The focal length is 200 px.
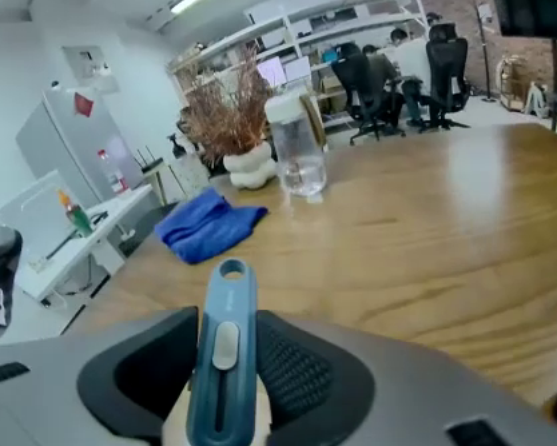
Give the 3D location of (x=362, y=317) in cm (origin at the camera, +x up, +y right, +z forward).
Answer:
(-8.1, 7.5, 16.9)

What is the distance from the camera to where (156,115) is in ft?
6.762

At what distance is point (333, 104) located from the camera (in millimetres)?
2750

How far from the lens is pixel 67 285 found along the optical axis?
0.727 meters

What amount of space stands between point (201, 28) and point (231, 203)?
12.848ft

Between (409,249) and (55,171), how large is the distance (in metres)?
1.020

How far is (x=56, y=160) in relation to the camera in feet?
2.189

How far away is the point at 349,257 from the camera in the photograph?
8.85 inches

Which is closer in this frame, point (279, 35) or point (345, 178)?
point (345, 178)

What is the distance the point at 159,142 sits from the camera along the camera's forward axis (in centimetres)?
205.4

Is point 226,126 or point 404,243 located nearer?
point 404,243

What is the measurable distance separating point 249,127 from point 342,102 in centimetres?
301.1

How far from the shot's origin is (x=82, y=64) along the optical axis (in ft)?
3.075

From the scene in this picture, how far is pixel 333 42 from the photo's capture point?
2.392 metres

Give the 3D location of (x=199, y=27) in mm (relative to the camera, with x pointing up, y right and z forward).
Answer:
(3296, -1130, 2336)

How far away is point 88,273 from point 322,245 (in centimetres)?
112.0

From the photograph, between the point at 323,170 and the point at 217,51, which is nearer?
the point at 323,170

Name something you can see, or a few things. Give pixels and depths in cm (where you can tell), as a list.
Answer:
- utility knife (222, 369): 8.9 cm
- wooden table (501, 231)
